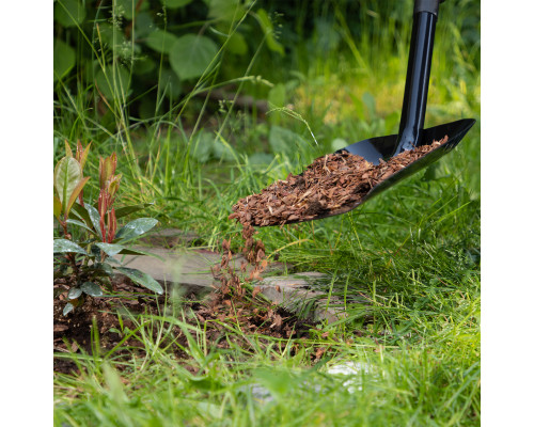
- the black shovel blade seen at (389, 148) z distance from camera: 145.9 cm
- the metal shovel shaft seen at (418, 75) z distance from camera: 140.5 cm
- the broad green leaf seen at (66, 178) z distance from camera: 121.4 cm
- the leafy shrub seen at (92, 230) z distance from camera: 124.3 cm
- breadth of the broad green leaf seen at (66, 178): 3.7 cm
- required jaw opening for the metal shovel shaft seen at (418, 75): 3.9 cm
